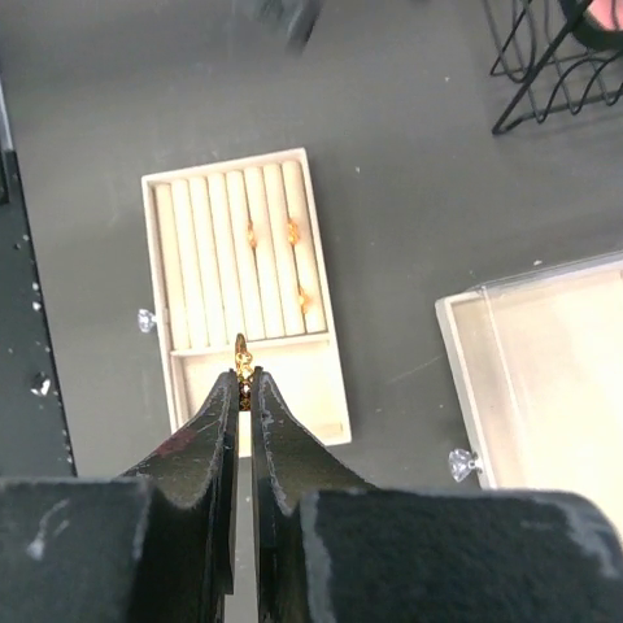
**Would a 6 centimeters advance of the TCP along its approach vector fall short of the beige ridged tray near [186, 377]?**
Yes.

**gap between jaw tips and the open beige drawer box near [573, 390] (centimetres)? A rough figure will do.**
About 30 centimeters straight-line.

**Give the horizontal offset in the image from the fingertips to the beige ridged tray near [186, 377]. In centimetres, please. A rough figure will do.**
Just about 6 centimeters to the left.

